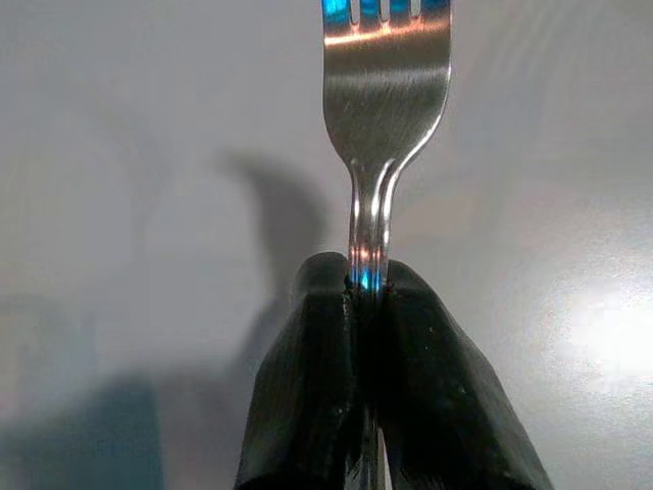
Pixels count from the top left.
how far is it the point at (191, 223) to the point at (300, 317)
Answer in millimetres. 75 mm
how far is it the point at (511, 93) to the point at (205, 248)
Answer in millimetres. 108 mm
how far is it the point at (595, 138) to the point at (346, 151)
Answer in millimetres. 81 mm
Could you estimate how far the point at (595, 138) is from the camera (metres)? 0.120 m
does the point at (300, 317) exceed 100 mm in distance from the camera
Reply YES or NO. NO
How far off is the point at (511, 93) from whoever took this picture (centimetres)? 12.8 cm
